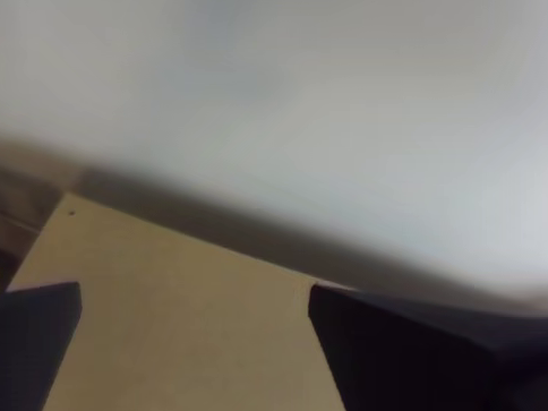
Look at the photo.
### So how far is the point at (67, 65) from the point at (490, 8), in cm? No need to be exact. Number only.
54

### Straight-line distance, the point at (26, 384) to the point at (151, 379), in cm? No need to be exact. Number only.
35

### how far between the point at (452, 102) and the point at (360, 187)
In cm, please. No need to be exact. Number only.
18

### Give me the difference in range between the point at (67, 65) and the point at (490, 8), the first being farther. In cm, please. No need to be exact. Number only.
14

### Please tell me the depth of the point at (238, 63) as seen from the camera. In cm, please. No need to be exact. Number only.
43

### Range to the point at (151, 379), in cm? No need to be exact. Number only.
37

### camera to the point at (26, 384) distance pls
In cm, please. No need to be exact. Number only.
7

